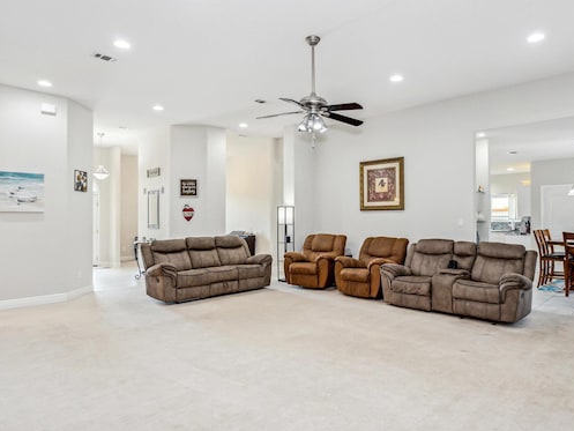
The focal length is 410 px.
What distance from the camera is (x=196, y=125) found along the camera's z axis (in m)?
8.45

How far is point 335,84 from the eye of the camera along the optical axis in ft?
18.4

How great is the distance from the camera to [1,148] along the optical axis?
18.8 ft

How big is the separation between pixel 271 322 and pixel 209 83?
11.0ft

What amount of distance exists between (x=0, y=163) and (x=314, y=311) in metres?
4.63

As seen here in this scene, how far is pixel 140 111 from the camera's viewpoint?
23.8 feet

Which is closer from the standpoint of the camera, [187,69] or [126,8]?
[126,8]

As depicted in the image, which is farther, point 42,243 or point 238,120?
point 238,120

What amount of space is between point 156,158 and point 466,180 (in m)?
6.14

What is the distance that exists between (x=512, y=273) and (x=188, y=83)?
4.89 metres

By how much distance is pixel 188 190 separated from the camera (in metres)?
8.42

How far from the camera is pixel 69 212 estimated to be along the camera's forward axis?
6529 millimetres

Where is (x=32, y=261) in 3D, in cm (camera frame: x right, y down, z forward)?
(-357, 65, 599)

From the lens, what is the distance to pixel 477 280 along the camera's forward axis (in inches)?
202

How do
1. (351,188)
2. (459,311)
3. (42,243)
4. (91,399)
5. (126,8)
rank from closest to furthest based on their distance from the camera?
(91,399) < (126,8) < (459,311) < (42,243) < (351,188)

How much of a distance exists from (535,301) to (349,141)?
161 inches

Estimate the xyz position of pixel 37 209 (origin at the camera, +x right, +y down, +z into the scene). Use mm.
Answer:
(-3515, -80, 6004)

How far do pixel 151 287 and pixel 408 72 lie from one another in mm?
4611

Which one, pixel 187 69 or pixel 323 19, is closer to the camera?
pixel 323 19

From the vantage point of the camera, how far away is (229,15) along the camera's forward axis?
3722 millimetres

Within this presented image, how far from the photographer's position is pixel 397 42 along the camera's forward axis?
4190mm

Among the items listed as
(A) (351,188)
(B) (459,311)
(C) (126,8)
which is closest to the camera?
(C) (126,8)

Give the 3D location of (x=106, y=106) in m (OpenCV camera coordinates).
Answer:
(-2.96, -1.79, 6.94)
